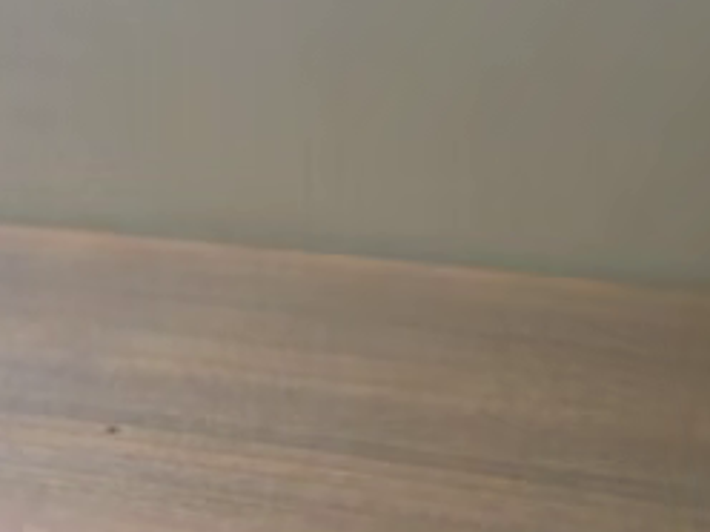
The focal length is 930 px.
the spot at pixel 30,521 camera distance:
40.8 cm
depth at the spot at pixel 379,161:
63.9 cm
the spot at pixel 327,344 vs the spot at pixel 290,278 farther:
the spot at pixel 290,278
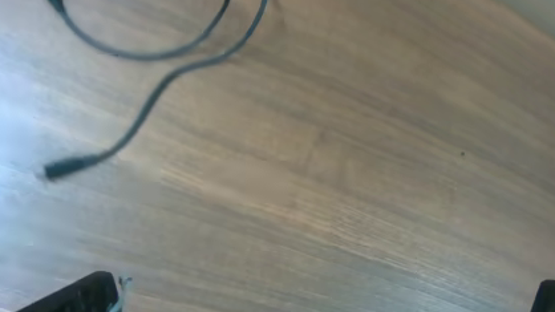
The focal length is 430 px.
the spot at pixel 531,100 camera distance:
51.7 cm
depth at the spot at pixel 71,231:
34.4 cm
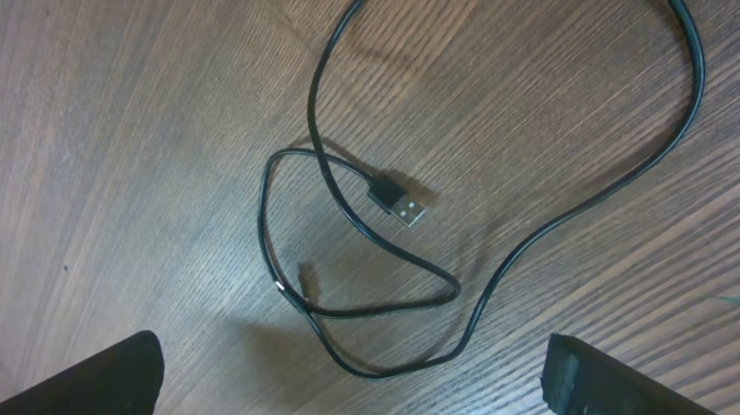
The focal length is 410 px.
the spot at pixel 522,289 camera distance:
19.8 cm
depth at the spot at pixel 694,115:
15.3 cm
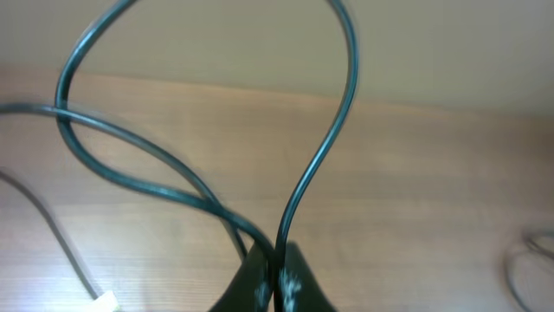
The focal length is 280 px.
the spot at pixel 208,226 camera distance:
34.4 cm
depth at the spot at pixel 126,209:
34.0 cm
